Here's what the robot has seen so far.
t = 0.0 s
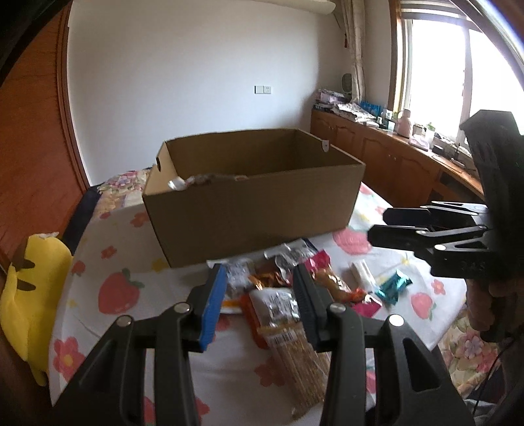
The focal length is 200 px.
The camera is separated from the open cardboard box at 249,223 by 26.0 centimetres.
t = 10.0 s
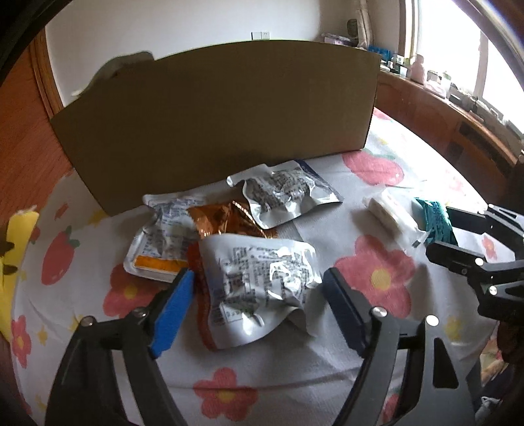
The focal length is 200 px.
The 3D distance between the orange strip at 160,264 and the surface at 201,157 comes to 9.4 centimetres.
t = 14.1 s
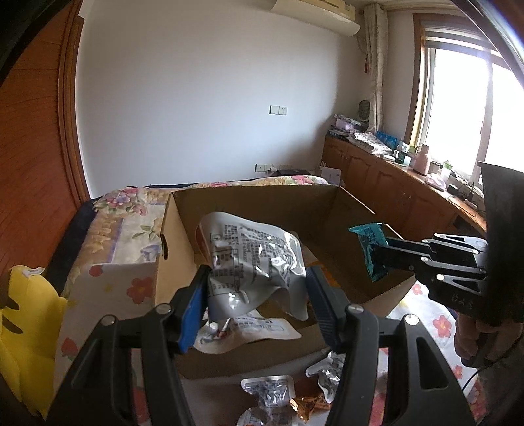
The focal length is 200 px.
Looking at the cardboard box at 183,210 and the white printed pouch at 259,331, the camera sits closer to the white printed pouch.
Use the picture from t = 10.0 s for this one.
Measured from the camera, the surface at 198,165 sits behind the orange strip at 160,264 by 4.5 centimetres.
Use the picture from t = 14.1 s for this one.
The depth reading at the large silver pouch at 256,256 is 10.8 centimetres.
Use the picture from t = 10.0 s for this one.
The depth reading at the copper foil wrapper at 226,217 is 13.1 centimetres.
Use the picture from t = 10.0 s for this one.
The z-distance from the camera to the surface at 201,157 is 16.2 centimetres.
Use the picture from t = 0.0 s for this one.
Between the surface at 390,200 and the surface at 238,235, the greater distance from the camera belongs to the surface at 390,200.
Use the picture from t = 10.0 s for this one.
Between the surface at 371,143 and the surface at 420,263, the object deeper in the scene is the surface at 371,143.
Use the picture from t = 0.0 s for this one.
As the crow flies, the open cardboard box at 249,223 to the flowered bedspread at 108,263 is 25.0 centimetres.
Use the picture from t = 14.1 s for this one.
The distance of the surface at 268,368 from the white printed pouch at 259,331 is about 13.5 centimetres.
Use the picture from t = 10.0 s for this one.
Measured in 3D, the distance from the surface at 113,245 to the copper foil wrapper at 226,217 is 11.5 centimetres.
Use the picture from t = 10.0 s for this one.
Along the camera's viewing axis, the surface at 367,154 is 21.3 centimetres out.
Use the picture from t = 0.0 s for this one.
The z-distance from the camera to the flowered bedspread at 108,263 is 26.2 centimetres.
